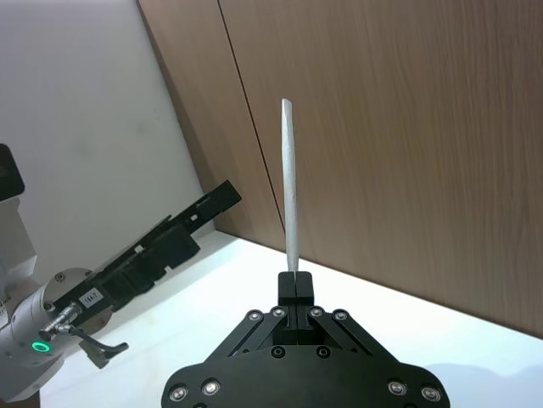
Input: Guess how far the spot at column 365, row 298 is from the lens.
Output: That's 21.4 in.
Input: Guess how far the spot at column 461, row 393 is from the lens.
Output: That's 13.9 in.
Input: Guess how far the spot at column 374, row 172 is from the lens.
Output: That's 18.9 in.
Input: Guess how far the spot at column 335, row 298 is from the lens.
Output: That's 22.3 in.
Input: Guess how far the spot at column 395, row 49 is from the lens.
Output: That's 14.9 in.
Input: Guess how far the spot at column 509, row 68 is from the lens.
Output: That's 11.9 in.
